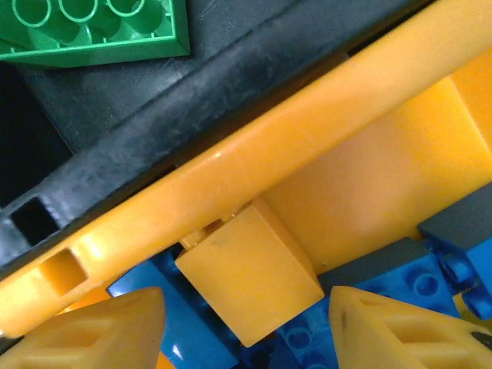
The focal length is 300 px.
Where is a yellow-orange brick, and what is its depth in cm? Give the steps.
Pixel: (246, 272)
Edges: (218, 229), (287, 322)
Apparent span = √((287 - 218)² + (322 - 229)²) = 116 px
True span ≈ 3.7 cm
Depth = focal length · true span / apparent span = 300 · 3.7 / 116 = 9.6 cm
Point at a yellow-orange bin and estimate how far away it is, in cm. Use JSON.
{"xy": [254, 164], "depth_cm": 5.0}
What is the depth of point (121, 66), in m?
0.121
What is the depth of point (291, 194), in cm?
11.9
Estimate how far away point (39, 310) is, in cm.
5.5
